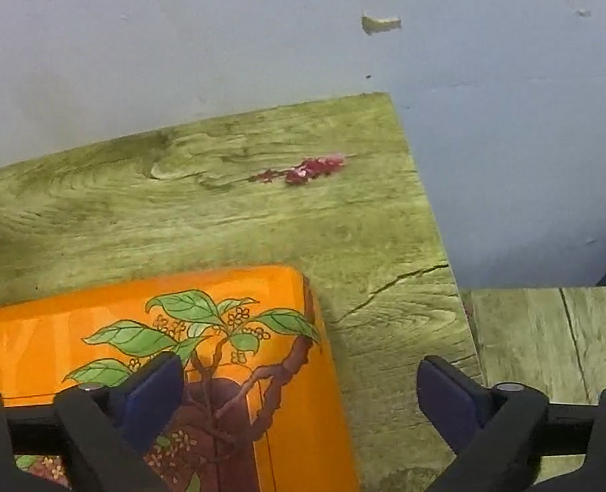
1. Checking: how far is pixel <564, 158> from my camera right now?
approx. 18.8 in
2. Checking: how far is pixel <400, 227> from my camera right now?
approx. 12.4 in
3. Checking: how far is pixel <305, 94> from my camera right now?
approx. 15.0 in
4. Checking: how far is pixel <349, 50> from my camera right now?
approx. 13.8 in
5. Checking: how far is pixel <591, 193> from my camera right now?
approx. 21.2 in
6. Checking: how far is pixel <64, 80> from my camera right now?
approx. 13.1 in
